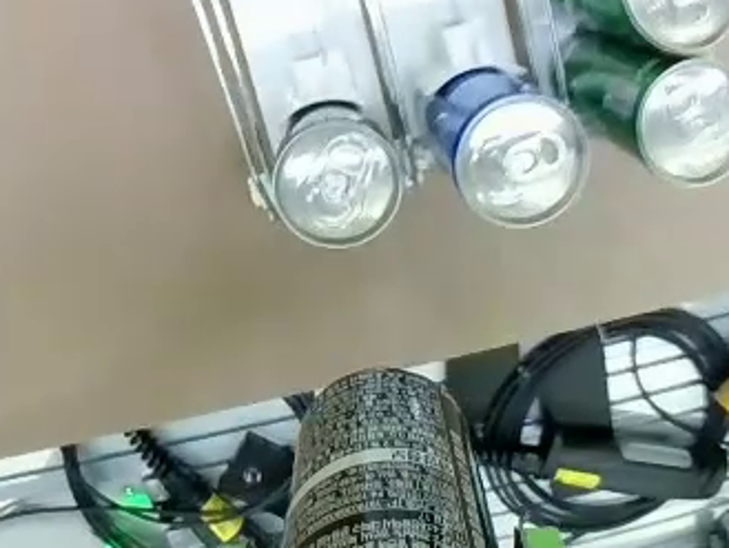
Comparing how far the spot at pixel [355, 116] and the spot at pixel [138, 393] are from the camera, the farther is the spot at pixel [138, 393].
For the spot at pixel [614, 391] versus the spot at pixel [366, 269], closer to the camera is the spot at pixel [366, 269].
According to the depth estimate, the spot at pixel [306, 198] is 32.0 cm from the camera.
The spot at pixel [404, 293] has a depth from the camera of 47.5 cm.
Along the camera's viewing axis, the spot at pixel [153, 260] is 46.1 cm out.
